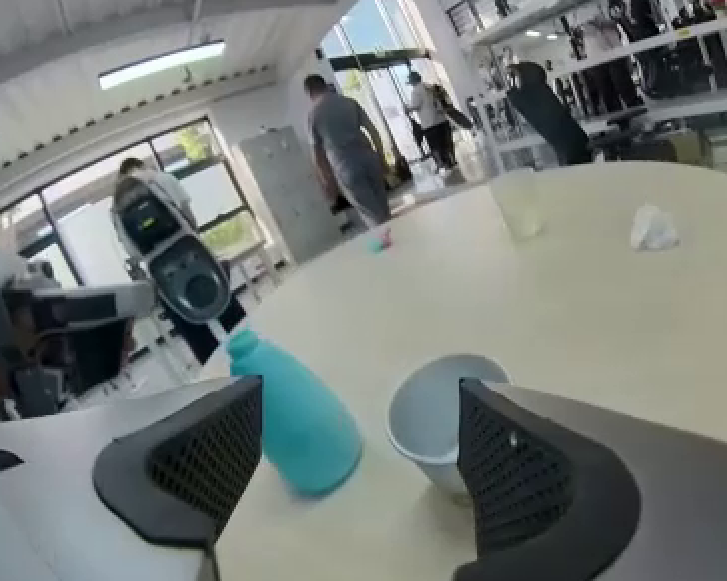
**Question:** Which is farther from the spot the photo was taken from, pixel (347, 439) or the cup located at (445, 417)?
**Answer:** Pixel (347, 439)

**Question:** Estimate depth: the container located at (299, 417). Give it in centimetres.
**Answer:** 22.2 centimeters

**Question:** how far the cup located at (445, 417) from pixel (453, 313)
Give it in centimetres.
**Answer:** 21.4 centimeters

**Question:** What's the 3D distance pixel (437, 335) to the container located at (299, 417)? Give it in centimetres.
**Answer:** 20.2 centimeters

